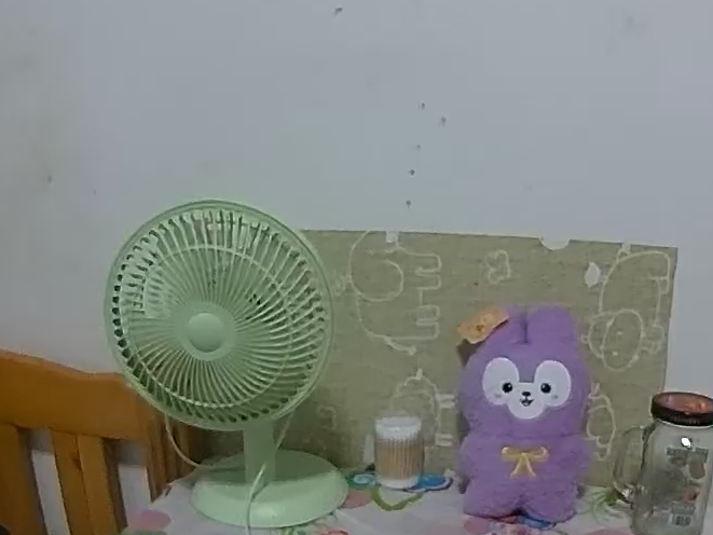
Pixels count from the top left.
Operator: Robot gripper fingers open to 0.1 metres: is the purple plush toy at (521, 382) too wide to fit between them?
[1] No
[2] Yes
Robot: 2
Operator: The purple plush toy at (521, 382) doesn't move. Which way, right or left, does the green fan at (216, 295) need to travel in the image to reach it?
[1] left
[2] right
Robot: 2
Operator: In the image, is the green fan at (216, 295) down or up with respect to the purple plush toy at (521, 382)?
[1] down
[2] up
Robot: 2
